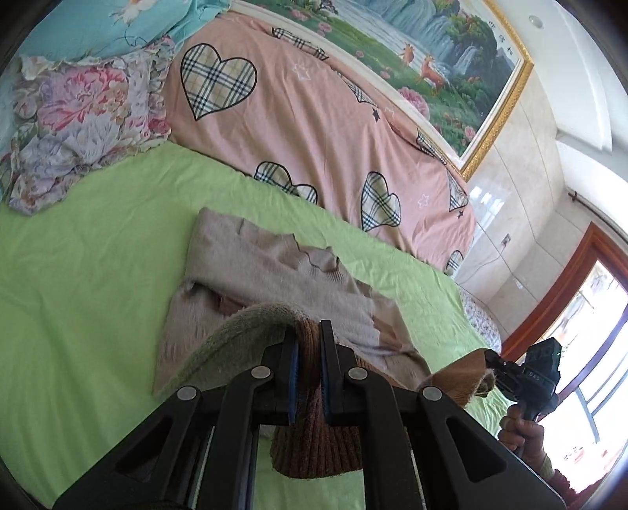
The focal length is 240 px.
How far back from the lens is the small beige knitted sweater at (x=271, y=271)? 38.9 cm
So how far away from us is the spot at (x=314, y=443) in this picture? 9.3 cm
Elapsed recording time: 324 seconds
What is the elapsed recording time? 324 seconds
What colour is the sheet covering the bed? The sheet is light green.
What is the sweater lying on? The sweater is lying on the sheet that covers the bed.
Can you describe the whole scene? A knitted sweater lies on a bed, with part of it held up by black grippers. Pillows and a pink fabric with plaid hearts are at the back of the bed, below a large gold-framed landscape picture. On the right, a hand holds a black device near a wooden-framed window or door.
